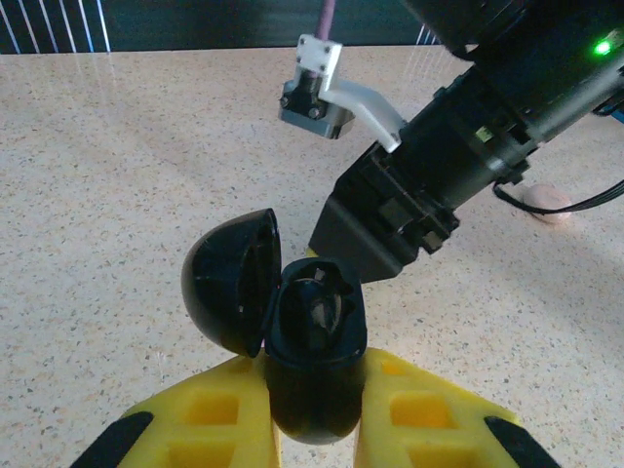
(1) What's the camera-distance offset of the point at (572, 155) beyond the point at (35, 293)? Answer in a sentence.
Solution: Measured from the camera, the point at (572, 155) sits behind the point at (35, 293) by 26.8 centimetres.
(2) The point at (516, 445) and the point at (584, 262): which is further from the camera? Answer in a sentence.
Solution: As for the point at (516, 445) and the point at (584, 262), the farther away is the point at (584, 262).
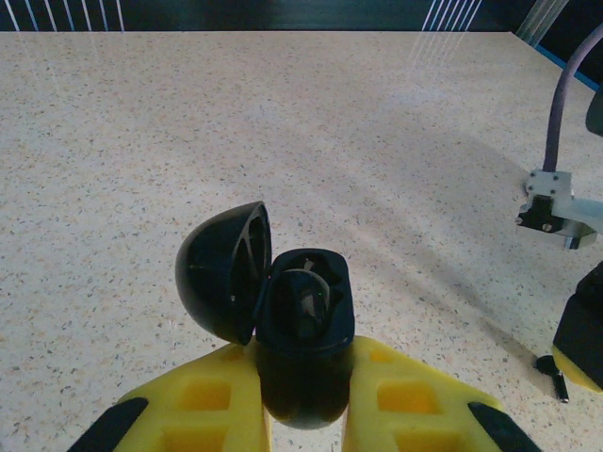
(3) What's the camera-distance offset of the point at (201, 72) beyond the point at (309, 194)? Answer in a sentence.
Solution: Measured from the camera, the point at (201, 72) sits behind the point at (309, 194) by 9.1 centimetres.
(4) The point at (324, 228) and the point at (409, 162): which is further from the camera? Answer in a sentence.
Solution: As for the point at (324, 228) and the point at (409, 162), the farther away is the point at (409, 162).
